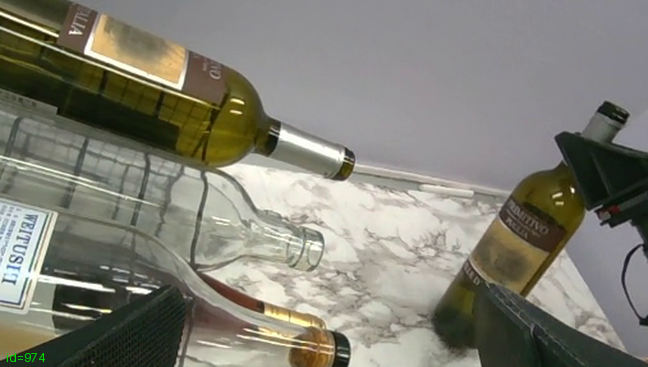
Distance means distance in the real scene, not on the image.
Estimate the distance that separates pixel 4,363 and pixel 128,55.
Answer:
around 296 millimetres
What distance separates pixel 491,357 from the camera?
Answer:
around 130 millimetres
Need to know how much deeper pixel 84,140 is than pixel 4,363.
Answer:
around 274 millimetres
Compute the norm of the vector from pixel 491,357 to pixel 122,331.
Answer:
around 84 millimetres
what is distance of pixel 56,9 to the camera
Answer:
around 346 millimetres
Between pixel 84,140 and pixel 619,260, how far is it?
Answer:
around 856 millimetres
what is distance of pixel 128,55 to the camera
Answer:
around 357 millimetres
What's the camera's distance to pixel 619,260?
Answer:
around 897 millimetres
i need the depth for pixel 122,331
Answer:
around 107 millimetres
